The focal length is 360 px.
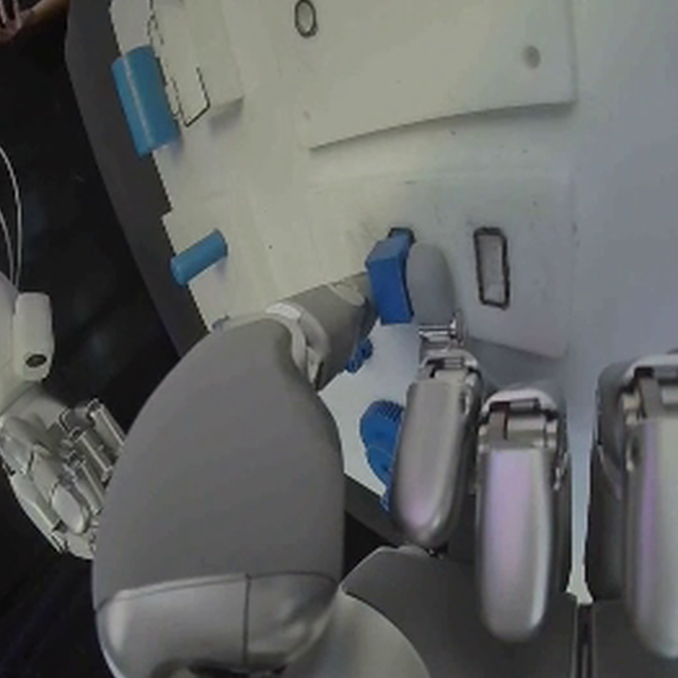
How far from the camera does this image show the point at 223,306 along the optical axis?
0.929 feet

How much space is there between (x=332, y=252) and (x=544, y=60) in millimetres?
113

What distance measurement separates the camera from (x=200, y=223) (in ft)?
0.804

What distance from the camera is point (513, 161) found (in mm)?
93

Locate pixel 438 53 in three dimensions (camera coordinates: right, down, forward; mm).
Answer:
(27, -67, 87)

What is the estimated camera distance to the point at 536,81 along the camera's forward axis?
7.3 cm

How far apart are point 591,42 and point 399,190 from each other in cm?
7.4

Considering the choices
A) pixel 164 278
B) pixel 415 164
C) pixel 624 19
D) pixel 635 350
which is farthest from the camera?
pixel 164 278

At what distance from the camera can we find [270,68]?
14.5 centimetres

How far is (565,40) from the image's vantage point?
6.4 cm

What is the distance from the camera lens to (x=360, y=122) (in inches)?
4.67

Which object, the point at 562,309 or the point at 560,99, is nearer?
the point at 560,99

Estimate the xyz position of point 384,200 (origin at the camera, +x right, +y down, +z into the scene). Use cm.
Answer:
(1.6, -4.2, 12.9)

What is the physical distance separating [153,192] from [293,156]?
0.816ft

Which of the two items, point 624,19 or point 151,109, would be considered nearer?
point 624,19

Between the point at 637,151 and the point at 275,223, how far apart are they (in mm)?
177

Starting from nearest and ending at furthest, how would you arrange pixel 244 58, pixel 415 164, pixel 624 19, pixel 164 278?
pixel 624 19 → pixel 415 164 → pixel 244 58 → pixel 164 278

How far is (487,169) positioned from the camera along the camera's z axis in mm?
99

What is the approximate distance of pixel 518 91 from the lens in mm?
77

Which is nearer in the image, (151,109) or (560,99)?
(560,99)

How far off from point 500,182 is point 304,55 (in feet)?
0.279

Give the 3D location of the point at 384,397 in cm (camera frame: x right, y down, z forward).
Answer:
(2.7, 2.8, 20.9)

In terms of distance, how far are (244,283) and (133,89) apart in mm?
136
